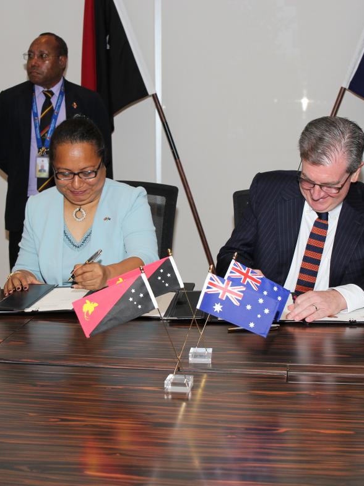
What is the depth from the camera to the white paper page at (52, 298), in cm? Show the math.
Edges: (25, 310), (88, 291)
Physical span parallel to the image plane ≈ 25.4 cm
Span in pixels = sqrt((88 - 25)^2 + (310 - 291)^2) = 66 px
Focal length ≈ 680 px
Depth = focal length * physical span / span in pixels = 680 * 25.4 / 66 = 261.7 cm
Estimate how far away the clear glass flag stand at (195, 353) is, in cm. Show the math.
Edges: (205, 284), (166, 393)
Physical span parallel to the image plane ≈ 30.4 cm
Span in pixels = sqrt((205 - 166)^2 + (393 - 284)^2) = 116 px
Depth = focal length * physical span / span in pixels = 680 * 30.4 / 116 = 178.2 cm
